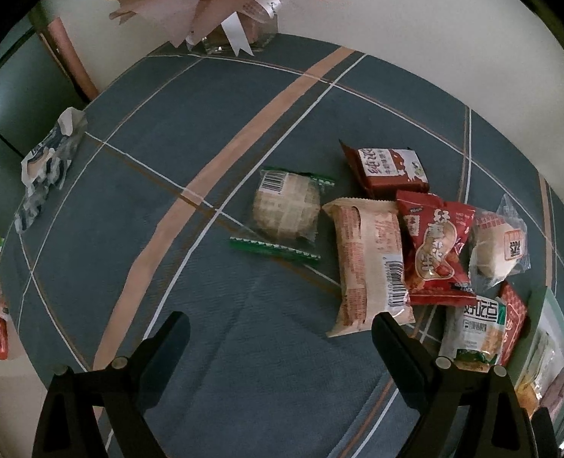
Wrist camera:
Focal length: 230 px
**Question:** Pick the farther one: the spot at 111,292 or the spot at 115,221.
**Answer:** The spot at 115,221

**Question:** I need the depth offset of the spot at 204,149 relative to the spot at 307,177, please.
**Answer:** 38 millimetres

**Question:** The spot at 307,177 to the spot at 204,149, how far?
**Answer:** 114 millimetres

